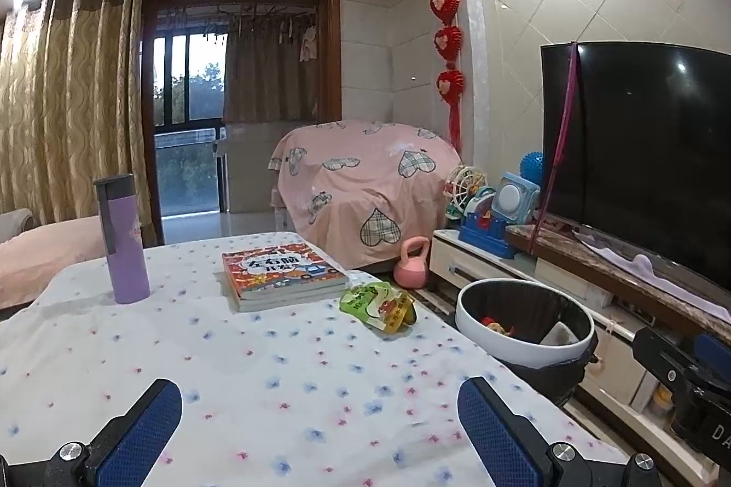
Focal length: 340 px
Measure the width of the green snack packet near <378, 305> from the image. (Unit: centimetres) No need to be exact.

My estimate is 6cm.

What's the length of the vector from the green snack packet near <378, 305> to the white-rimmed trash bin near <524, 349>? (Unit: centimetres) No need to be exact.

Around 19cm, point to point.

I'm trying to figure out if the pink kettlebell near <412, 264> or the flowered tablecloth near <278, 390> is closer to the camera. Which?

It looks like the flowered tablecloth is nearer.

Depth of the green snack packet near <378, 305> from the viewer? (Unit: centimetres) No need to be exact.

43cm from the camera.

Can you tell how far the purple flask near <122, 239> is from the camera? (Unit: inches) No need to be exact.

It's about 17in away.

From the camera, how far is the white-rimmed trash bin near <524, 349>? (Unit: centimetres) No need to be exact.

About 31cm.

